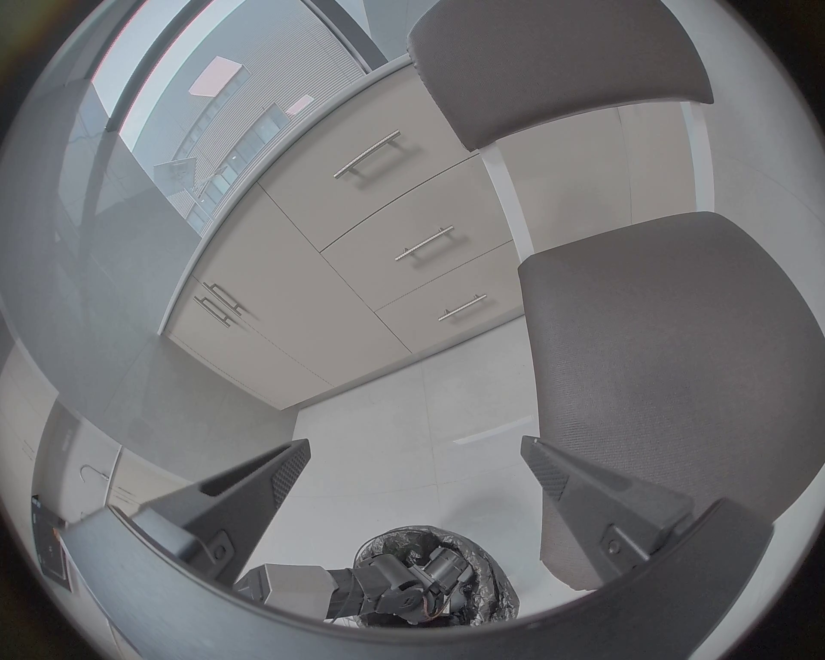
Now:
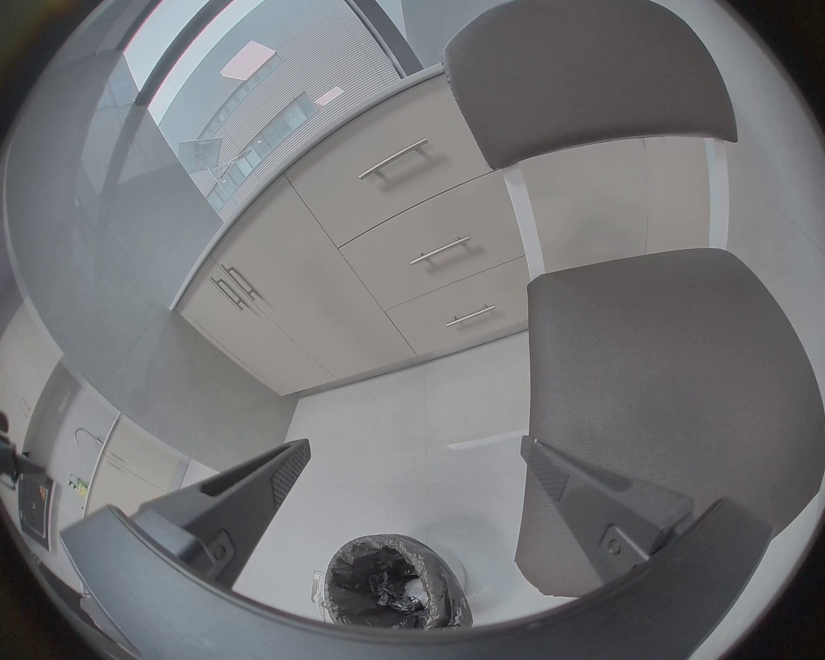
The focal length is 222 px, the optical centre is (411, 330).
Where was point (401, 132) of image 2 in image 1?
[372, 127]
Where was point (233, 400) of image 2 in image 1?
[232, 420]
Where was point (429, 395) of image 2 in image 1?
[429, 392]
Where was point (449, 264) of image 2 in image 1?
[435, 257]
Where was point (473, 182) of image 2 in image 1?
[450, 171]
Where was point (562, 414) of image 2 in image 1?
[572, 396]
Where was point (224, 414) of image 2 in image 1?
[224, 435]
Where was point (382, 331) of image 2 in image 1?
[374, 333]
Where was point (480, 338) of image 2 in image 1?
[475, 329]
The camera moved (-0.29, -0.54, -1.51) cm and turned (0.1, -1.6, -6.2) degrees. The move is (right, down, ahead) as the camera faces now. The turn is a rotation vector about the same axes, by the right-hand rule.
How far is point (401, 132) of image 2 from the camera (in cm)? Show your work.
Same point in image 1: (372, 127)
Lens distortion: too large to triangulate
Estimated depth ≈ 34.2 cm
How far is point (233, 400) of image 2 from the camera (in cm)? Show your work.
Same point in image 1: (232, 420)
Lens distortion: too large to triangulate
Estimated depth ≈ 79.9 cm
